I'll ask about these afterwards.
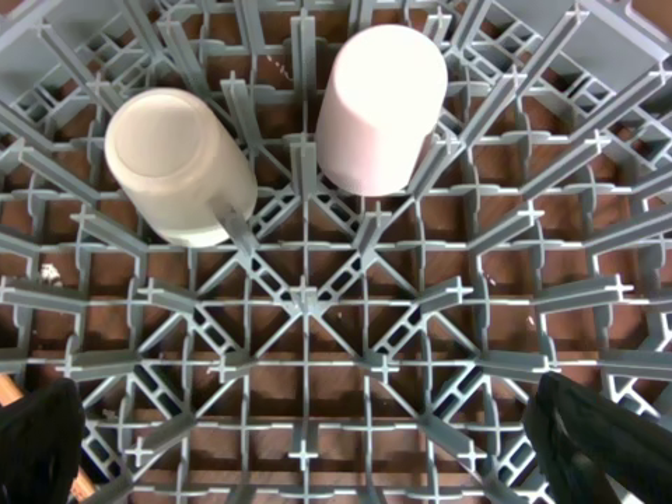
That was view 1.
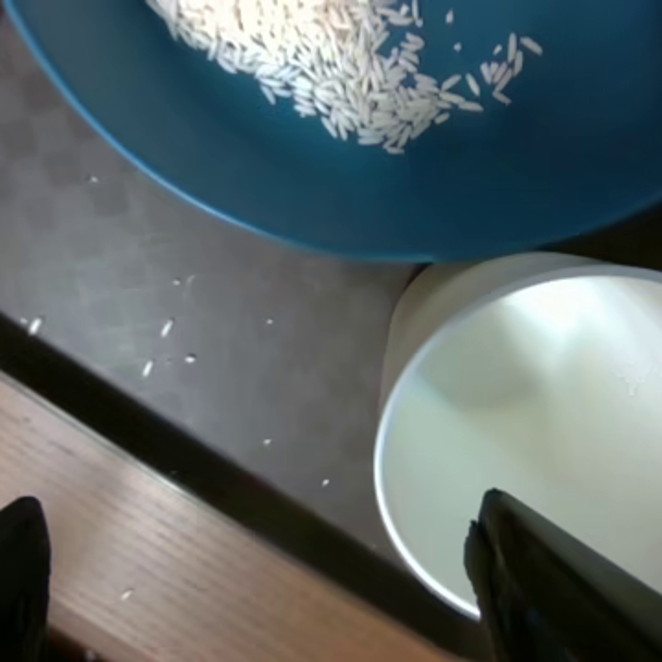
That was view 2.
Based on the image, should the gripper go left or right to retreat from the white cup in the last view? left
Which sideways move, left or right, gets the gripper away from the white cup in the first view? right
